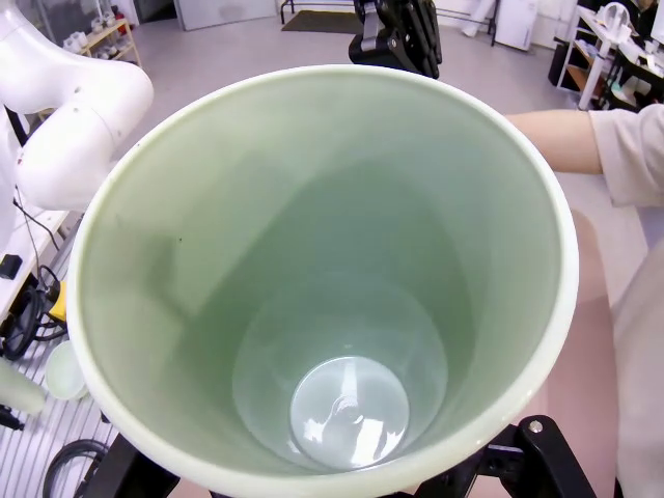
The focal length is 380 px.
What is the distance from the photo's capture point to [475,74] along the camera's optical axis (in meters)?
2.504

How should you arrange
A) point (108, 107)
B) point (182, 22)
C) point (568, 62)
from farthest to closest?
1. point (182, 22)
2. point (568, 62)
3. point (108, 107)

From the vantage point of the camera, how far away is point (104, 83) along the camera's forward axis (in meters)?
0.404

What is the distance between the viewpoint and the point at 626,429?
1.102 feet

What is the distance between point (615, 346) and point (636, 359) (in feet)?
0.216

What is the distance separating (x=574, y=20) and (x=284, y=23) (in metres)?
2.636

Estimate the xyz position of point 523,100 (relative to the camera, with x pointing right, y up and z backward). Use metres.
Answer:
(1.335, 1.129, -2.313)

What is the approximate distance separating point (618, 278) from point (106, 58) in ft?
11.724

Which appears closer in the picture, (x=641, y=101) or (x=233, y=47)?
(x=641, y=101)

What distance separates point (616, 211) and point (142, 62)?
3983mm

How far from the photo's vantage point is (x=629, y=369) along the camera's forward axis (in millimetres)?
367

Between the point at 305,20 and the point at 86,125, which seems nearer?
the point at 86,125

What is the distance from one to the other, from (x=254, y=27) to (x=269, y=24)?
0.149 metres

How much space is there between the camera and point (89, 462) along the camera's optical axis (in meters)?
0.474

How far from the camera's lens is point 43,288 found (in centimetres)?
62.7

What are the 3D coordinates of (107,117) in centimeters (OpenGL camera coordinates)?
(-29.9, 18.2, -40.4)

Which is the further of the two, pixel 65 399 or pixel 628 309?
pixel 65 399

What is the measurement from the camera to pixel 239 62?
2.700 metres

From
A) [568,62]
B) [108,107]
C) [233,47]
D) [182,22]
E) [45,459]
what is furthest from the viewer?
[182,22]

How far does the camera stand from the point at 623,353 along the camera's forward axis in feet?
1.288

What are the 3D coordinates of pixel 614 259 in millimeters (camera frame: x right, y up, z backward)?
(1389, -12, -1529)

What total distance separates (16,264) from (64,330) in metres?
0.243

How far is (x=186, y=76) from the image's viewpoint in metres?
2.637
